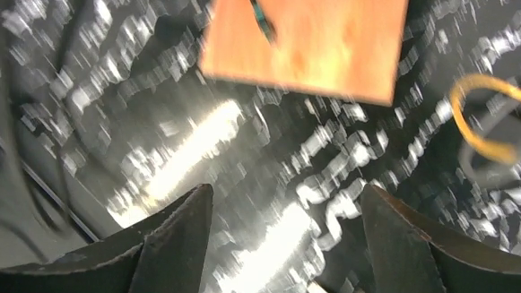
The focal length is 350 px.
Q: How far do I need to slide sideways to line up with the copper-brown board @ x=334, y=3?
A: Around 2.1 in right.
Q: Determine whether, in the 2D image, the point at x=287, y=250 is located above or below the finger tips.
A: The point at x=287, y=250 appears below the finger tips in the 2D image.
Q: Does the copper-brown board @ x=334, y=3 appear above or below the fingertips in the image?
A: The copper-brown board @ x=334, y=3 appears above the fingertips in the image.
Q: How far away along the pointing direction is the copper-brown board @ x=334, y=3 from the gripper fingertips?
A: Around 12.0 in forward.
